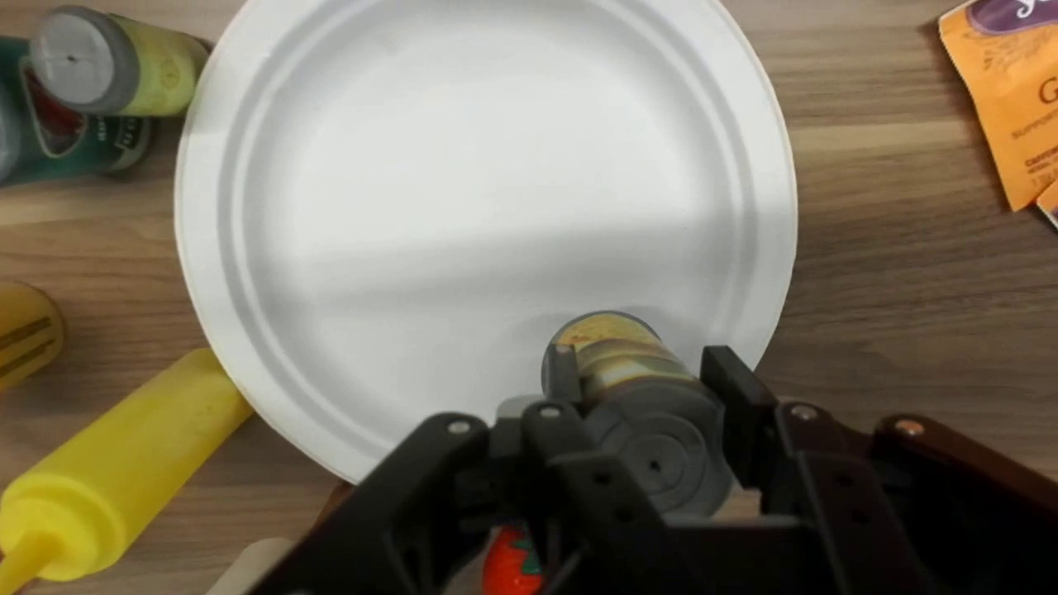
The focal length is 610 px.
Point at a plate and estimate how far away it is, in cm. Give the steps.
Position in the image: (479, 168)
Endpoints: (178, 240), (795, 240)
Span in pixels = 795 - 178 = 617 px
Actual span: about 21.8 cm
Depth = focal length * actual span / span in pixels = 610 * 21.8 / 617 = 21.6 cm
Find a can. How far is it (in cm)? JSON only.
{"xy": [119, 67], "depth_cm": 16.8}
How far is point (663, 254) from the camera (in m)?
0.229
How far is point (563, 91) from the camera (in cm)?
21.3
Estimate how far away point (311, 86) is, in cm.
21.1
